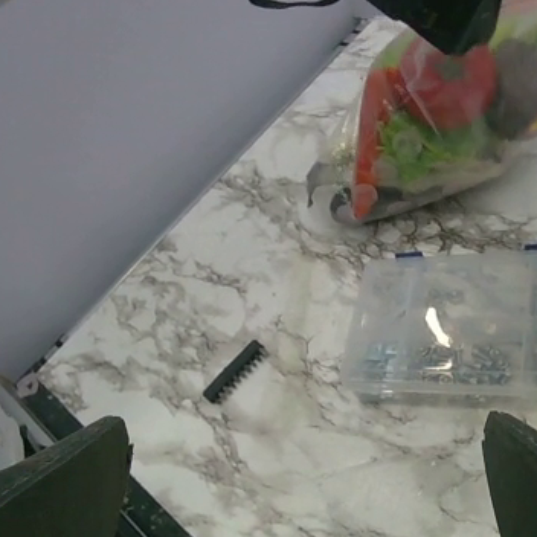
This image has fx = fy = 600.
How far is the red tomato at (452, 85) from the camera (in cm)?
52.3
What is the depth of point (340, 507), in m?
0.499
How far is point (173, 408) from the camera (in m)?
0.623
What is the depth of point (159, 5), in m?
0.717
